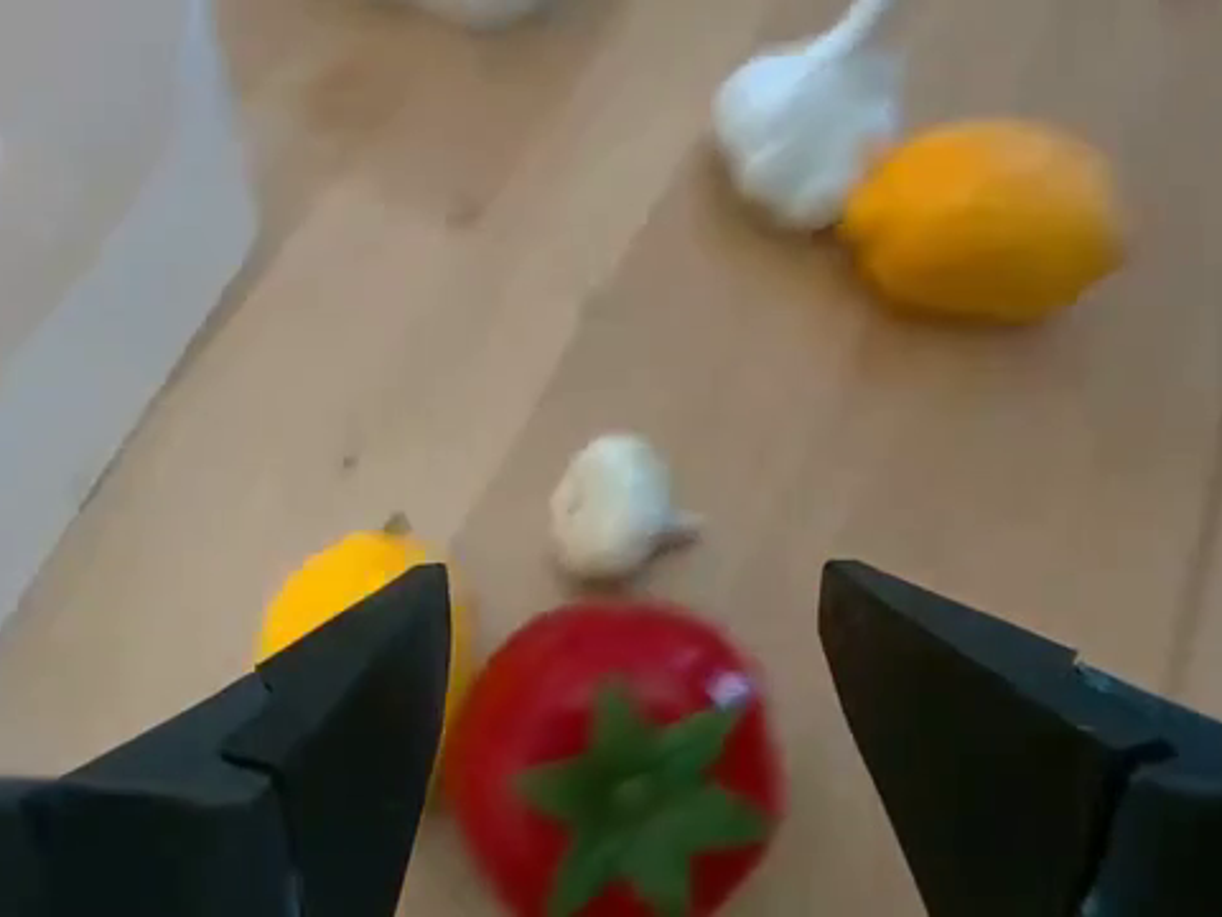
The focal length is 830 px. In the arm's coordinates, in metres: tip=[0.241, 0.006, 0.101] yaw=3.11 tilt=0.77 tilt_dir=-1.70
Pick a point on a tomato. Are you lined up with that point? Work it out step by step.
Tomato: pixel (612, 767)
Going straight down, the gripper lands at: (584, 672)
Gap right in the picture: about 0.005 m
Gap up in the picture: about -0.017 m
Picture right, in the arm's axes = (cos(yaw), sin(yaw)) = (cos(3.11), sin(3.11)) = (-1.000, 0.032)
Picture up, in the arm's axes = (-sin(yaw), cos(yaw)) = (-0.032, -1.000)
Move = gap right * picture right + gap up * picture up = 0.005 * (-1.000, 0.032) + (-0.017) * (-0.032, -1.000) = (-0.004, 0.017) m
New position = tip + move = (0.241, 0.006) + (-0.004, 0.017) = (0.237, 0.023) m
Length of the move = sqrt((-0.004)^2 + 0.017^2) = 0.017 m
Lined up (within 0.02 m)? 0.017 < 0.02, so yes
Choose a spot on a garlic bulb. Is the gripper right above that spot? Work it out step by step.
Garlic bulb: pixel (612, 505)
Going straight down, the gripper lands at: (584, 672)
Gap right in the picture: about 0.012 m
Gap up in the picture: about 0.045 m
Picture right, in the arm's axes = (cos(yaw), sin(yaw)) = (cos(3.11), sin(3.11)) = (-1.000, 0.032)
Picture up, in the arm's axes = (-sin(yaw), cos(yaw)) = (-0.032, -1.000)
Move = gap right * picture right + gap up * picture up = 0.012 * (-1.000, 0.032) + 0.045 * (-0.032, -1.000) = (-0.013, -0.045) m
New position = tip + move = (0.241, 0.006) + (-0.013, -0.045) = (0.228, -0.039) m
Length of the move = sqrt((-0.013)^2 + (-0.045)^2) = 0.047 m
Lined up (within 0.02 m)? 0.047 >= 0.02, so no
